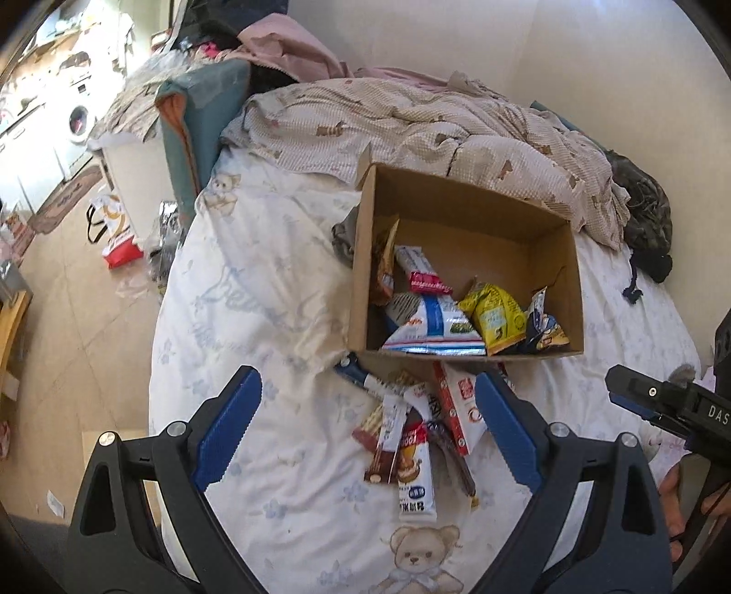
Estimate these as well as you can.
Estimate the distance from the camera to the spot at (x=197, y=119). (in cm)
about 35.2 centimetres

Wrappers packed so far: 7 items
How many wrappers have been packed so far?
So far, 7 items have been packed.

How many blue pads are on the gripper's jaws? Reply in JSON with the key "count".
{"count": 2}

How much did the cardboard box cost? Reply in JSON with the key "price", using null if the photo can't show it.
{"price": null}

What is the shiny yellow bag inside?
An open cardboard box

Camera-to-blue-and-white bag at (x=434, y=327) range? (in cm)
about 26.2 centimetres

